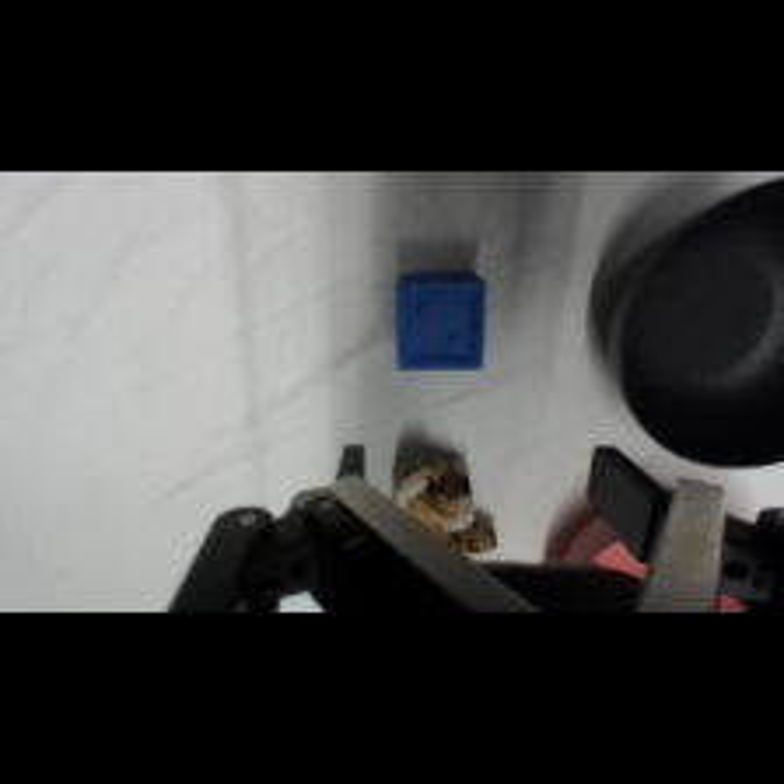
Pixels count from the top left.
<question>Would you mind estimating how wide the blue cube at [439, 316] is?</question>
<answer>Best guess: 53mm.</answer>
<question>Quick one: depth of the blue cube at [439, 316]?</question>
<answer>About 268mm from the camera.</answer>
